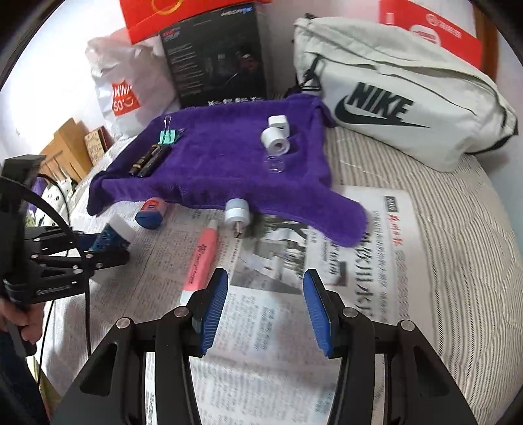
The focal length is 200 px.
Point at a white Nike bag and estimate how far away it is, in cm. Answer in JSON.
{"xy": [387, 84], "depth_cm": 18.3}
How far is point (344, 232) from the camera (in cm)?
16.3
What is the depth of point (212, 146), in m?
0.29
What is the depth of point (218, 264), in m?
0.18
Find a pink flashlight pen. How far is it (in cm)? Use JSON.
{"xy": [196, 279], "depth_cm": 15.6}
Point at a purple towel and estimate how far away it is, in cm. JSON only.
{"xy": [215, 164], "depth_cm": 25.7}
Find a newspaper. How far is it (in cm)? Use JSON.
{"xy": [265, 371], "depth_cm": 11.3}
